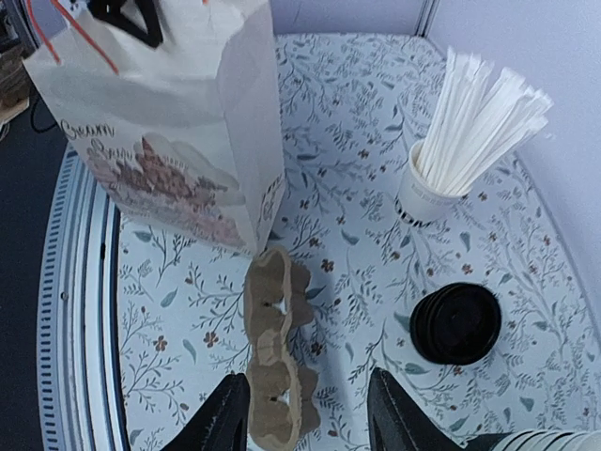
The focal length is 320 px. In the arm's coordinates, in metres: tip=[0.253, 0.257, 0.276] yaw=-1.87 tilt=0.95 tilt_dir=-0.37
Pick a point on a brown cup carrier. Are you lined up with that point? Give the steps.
Brown cup carrier: at (278, 420)
Spot straight below the gripper: (287, 387)
Offset right in the picture ~ -0.010 m
Offset up in the picture ~ -0.032 m
Picture right, in the arm's axes = (cos(yaw), sin(yaw)) = (cos(-1.87), sin(-1.87)) = (-0.295, -0.956)
Picture up, in the arm's axes = (-sin(yaw), cos(yaw)) = (0.956, -0.295)
Move = offset right * picture right + offset up * picture up = -0.010 * (-0.295, -0.956) + (-0.032) * (0.956, -0.295) = (-0.028, 0.019) m
Target = tip + move = (0.253, 0.257) + (-0.028, 0.019) = (0.225, 0.276) m
Length of the move = sqrt((-0.028)**2 + 0.019**2) = 0.034 m
Lined up (within 0.02 m)? 0.034 >= 0.02, so no
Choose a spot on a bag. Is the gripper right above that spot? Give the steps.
Bag: at (176, 133)
Spot straight below the gripper: (287, 387)
Offset right in the picture ~ -0.087 m
Offset up in the picture ~ 0.167 m
Picture right, in the arm's axes = (cos(yaw), sin(yaw)) = (cos(-1.87), sin(-1.87)) = (-0.295, -0.956)
Picture up, in the arm's axes = (-sin(yaw), cos(yaw)) = (0.956, -0.295)
Move = offset right * picture right + offset up * picture up = -0.087 * (-0.295, -0.956) + 0.167 * (0.956, -0.295) = (0.185, 0.034) m
Target = tip + move = (0.253, 0.257) + (0.185, 0.034) = (0.438, 0.291) m
Length of the move = sqrt(0.185**2 + 0.034**2) = 0.188 m
Lined up (within 0.02 m)? 0.188 >= 0.02, so no
